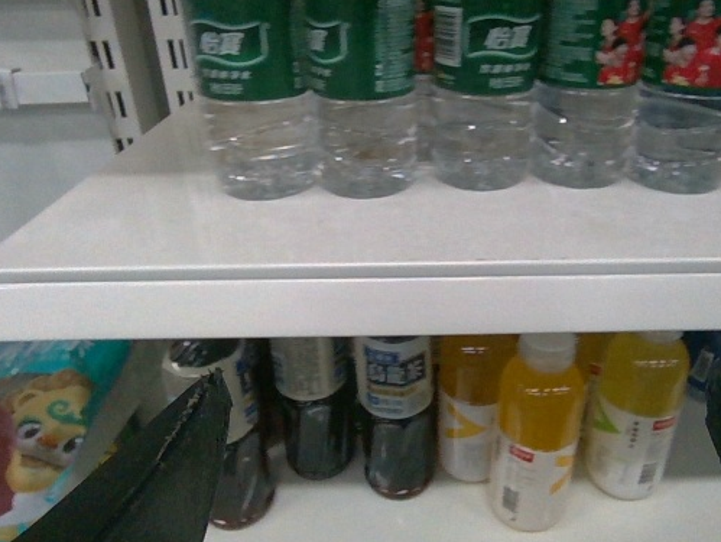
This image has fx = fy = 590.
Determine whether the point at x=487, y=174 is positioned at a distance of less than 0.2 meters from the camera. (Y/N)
N
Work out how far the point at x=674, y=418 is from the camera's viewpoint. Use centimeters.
45.0 centimeters
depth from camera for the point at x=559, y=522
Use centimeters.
48.4 centimeters
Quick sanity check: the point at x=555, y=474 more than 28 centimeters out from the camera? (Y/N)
Y
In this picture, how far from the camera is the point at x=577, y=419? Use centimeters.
42.7 centimeters
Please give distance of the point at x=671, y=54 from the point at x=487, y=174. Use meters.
0.122 meters
